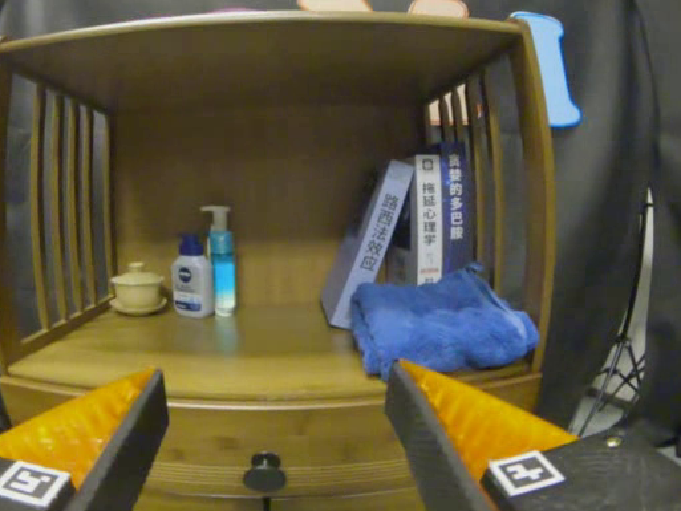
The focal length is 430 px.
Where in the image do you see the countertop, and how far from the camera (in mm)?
(201,359), 448 mm

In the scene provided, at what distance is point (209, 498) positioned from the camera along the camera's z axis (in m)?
0.359

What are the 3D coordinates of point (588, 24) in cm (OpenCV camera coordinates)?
(68.4, -64.5, 84.0)

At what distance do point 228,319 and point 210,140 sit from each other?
33.7 cm

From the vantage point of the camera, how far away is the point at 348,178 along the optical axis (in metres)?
0.714

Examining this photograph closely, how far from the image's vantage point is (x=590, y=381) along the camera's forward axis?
1.063m

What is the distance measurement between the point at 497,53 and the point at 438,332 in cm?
35.4

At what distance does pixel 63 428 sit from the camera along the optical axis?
9.0 centimetres

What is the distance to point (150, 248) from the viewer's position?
0.680 m

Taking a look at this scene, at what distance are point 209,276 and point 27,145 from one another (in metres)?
0.493

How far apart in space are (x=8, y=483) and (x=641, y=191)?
4.108ft

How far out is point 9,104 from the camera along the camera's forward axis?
32.6 cm

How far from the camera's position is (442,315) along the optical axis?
42.4 centimetres

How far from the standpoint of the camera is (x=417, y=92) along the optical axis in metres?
0.618

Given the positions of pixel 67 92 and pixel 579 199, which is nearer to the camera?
pixel 67 92

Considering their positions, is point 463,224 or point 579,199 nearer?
point 463,224

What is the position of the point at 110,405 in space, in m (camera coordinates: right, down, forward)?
(-0.065, 0.053, 0.108)

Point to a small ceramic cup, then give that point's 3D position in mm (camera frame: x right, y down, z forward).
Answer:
[140, 286], at (-286, 57, 581)

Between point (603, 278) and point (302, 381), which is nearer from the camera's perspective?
point (302, 381)

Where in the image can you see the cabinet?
[267, 47]
